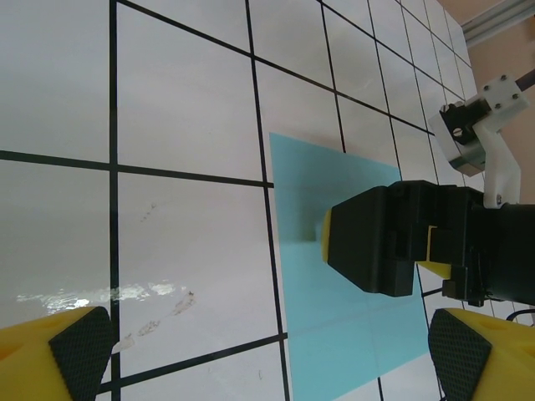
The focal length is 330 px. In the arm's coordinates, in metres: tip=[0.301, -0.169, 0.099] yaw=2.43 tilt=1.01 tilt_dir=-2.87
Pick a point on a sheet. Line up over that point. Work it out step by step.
Sheet: at (334, 284)
Going straight down, the gripper lands at: (145, 317)
Gap right in the image ~ 0.145 m
Gap up in the image ~ 0.023 m
Image right, in the arm's axes = (cos(yaw), sin(yaw)) = (cos(2.43), sin(2.43)) = (-0.757, 0.653)
Image up, in the arm's axes = (-sin(yaw), cos(yaw)) = (-0.653, -0.757)
Move = gap right * image right + gap up * image up = 0.145 * (-0.757, 0.653) + 0.023 * (-0.653, -0.757) = (-0.125, 0.077) m
New position = tip + move = (0.301, -0.169) + (-0.125, 0.077) = (0.176, -0.092) m
Length of the move = sqrt((-0.125)**2 + 0.077**2) = 0.147 m
Lined up already (within 0.02 m)? 0.147 >= 0.02, so no
